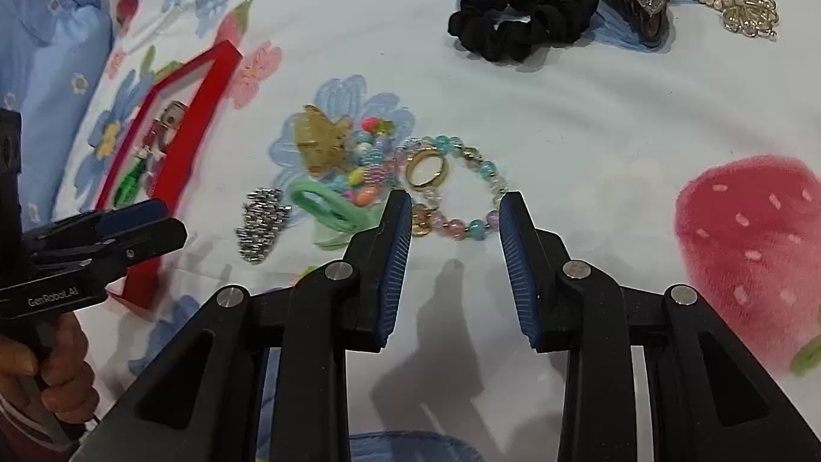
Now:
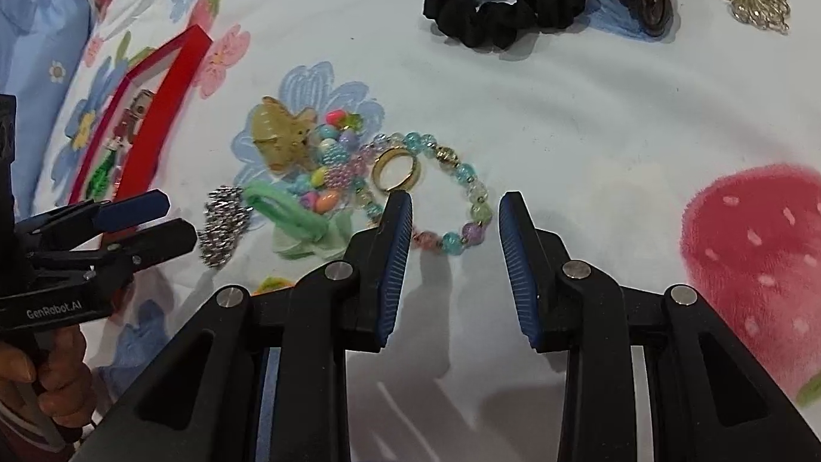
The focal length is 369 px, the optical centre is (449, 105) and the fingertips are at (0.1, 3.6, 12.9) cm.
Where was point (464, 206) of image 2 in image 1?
[487, 197]
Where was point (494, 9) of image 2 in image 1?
[511, 28]
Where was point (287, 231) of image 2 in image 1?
[328, 224]
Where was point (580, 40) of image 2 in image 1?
[586, 53]
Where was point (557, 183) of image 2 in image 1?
[566, 178]
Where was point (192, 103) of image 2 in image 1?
[225, 114]
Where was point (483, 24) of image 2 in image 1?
[502, 42]
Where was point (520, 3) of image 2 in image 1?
[534, 22]
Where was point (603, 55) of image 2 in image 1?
[607, 65]
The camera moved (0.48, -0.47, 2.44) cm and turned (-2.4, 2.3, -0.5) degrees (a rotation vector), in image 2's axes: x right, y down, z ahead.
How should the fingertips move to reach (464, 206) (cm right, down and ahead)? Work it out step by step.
Match in image 1: (487, 197)
Lens distortion: small
Without the rotation = (487, 197) rotated by (2.4, -2.3, 0.5) degrees = (471, 181)
Shift in y = 181 - 206 = -25 px
Pixels from centre = 181 - 105 = 76 px
Depth = (focal length * move down - pixels from centre * move ahead) / shift = (369 * (-0.47) - 76 * 2.44) / (-25) = (-173.43 - 185.44) / (-25) = -358.87 / (-25) = 14.4 cm
Right of the camera = (x - centre x) * depth / focal length = (464 - 449) * 14.4 / 369 = 0.6 cm
Down from the camera = (y - centre y) * depth / focal length = (206 - 105) * 14.4 / 369 = 3.9 cm
From the fingertips = (right, down, depth) - fingertips = (0.6, 3.9, 14.4) - (0.1, 3.6, 12.9) = (0.5, 0.3, 1.5) cm
Between the fingers? maybe
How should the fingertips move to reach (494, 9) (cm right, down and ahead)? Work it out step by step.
Match in image 1: (511, 28)
Lens distortion: small
Without the rotation = (511, 28) rotated by (2.4, -2.3, 0.5) degrees = (497, 13)
Shift in y = 13 - 9 = 4 px, too small to triangulate
Depth ~ 16.9 cm
Right of the camera ~ 2.1 cm
Down from the camera ~ -4.6 cm
From the fingertips = (right, down, depth) - fingertips = (2.1, -4.6, 16.9) - (0.1, 3.6, 12.9) = (2.0, -8.2, 4.0) cm
Between the fingers? no
